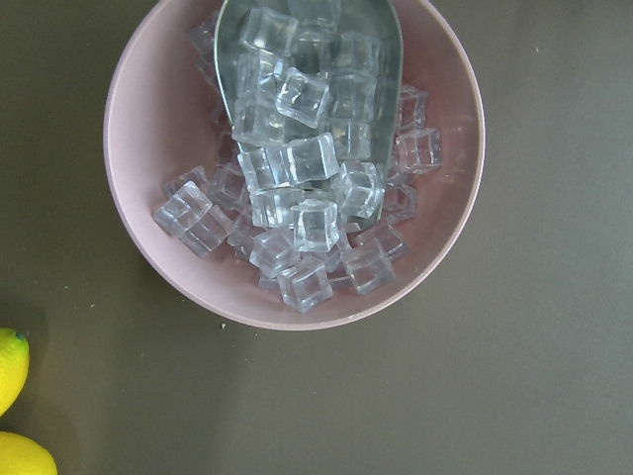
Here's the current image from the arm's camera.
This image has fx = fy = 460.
> Let me know whether the point at [181, 92] is farther from the camera than 400 mm. (Y/N)
N.
> Let me know whether the pink bowl seen at [137, 197] is farther from the camera than 620 mm. (Y/N)
N.
> Let me know whether the point at [345, 415] is farther from the camera than 200 mm. (Y/N)
Y.
> Let me know whether the point at [602, 271] is farther from the camera than 680 mm. (Y/N)
N.
> Let me know whether the point at [596, 211] is farther from the camera than 760 mm. (Y/N)
N.
> Let me know whether the point at [213, 443] is farther from the camera than 540 mm. (Y/N)
N.
> How far off is the point at [293, 149] from whoever took this picture (millimetres)? Roughly is fine. Tell me briefly.
From where the picture was taken, the point at [293, 149] is about 247 mm away.
> Looking at this photo, what's the depth of the point at [111, 237] (millimetres)? Roughly is fine. Tell me briefly.
The z-distance from the camera to the point at [111, 237] is 341 mm.
